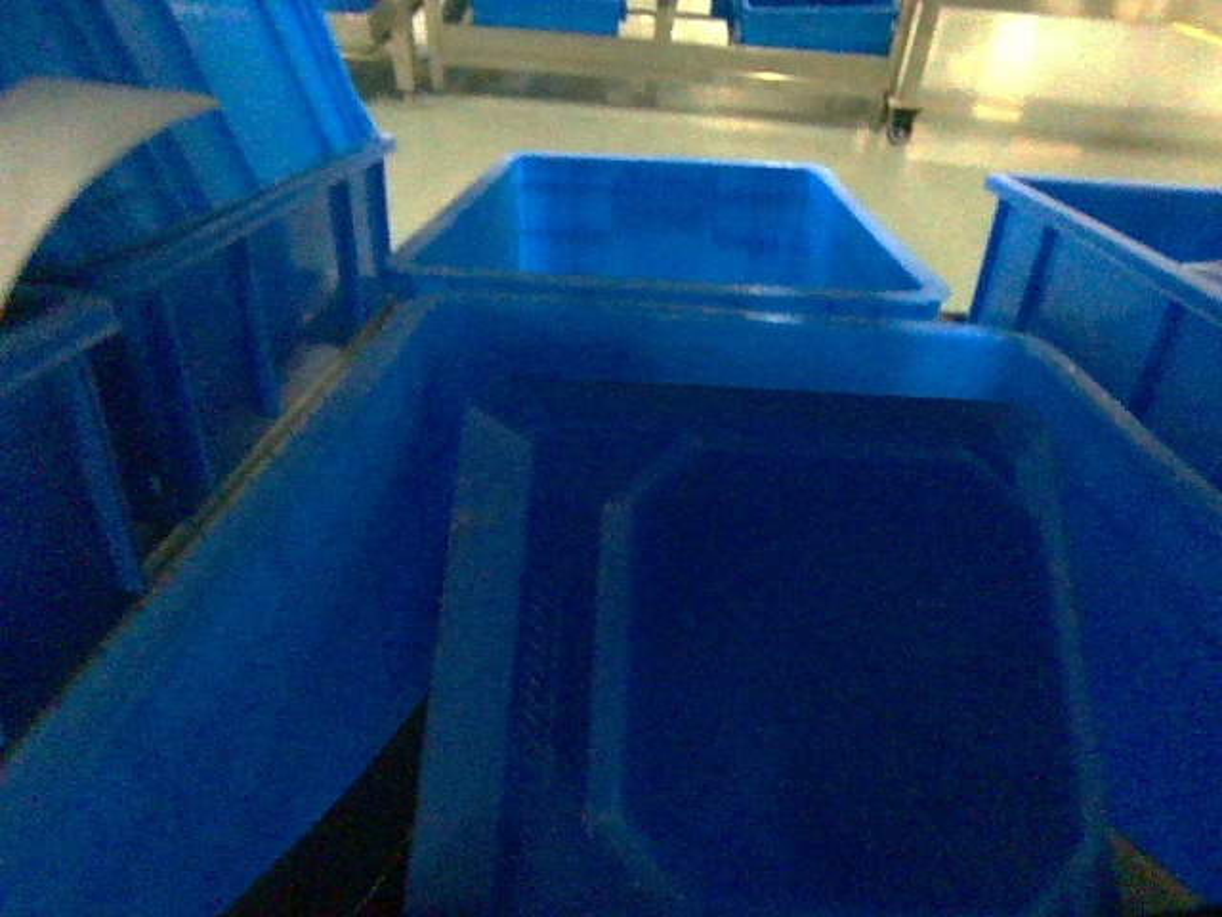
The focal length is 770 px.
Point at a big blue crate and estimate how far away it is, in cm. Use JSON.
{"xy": [760, 237], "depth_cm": 78.9}
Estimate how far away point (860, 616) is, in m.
0.06
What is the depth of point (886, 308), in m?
0.42
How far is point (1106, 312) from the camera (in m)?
0.58
